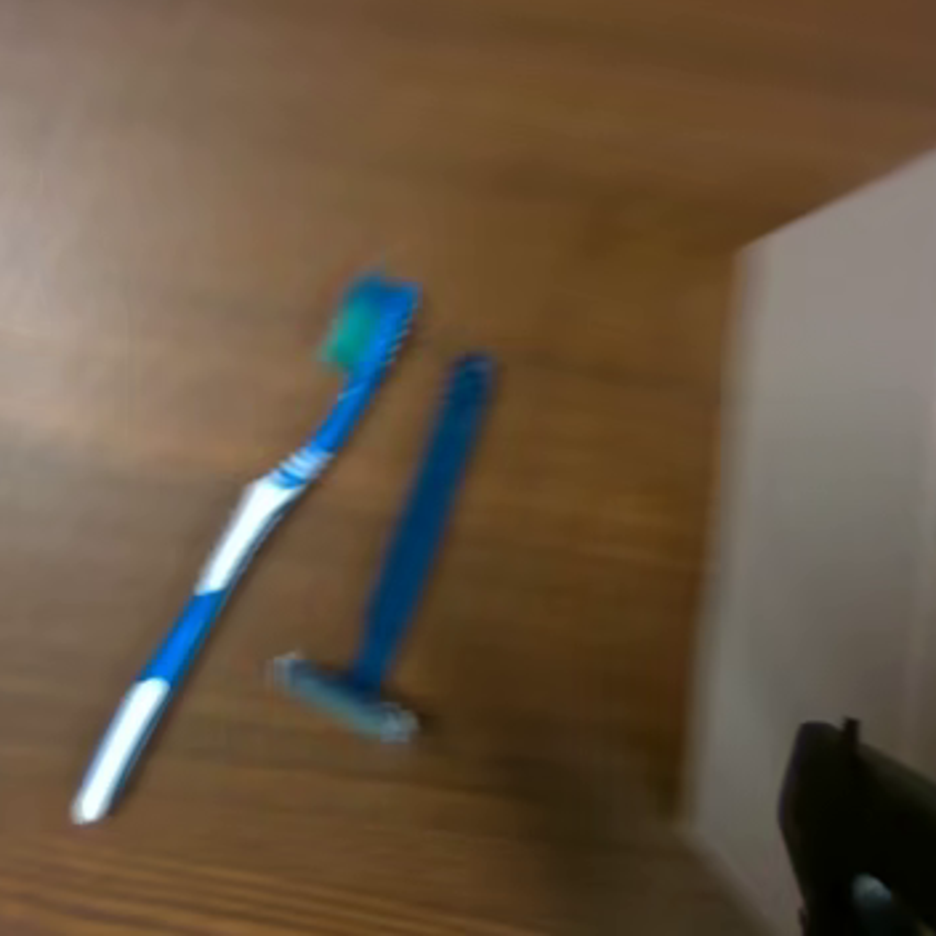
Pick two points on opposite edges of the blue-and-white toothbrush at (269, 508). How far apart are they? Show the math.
True size ≈ 18.5 cm
Endpoints: (97, 819), (395, 282)
Size in pixels = √((395 - 97)² + (819 - 282)²) = 614 px
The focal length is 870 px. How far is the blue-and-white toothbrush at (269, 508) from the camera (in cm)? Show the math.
Distance = focal length × true size / size in pixels = 870 × 18.5 / 614 = 26.2 cm
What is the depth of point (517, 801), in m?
0.267
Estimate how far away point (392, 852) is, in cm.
26.7
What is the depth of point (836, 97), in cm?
26.5
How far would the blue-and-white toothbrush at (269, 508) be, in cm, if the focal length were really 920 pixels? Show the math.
Distance = focal length × true size / size in pixels = 920 × 18.5 / 614 = 27.7 cm
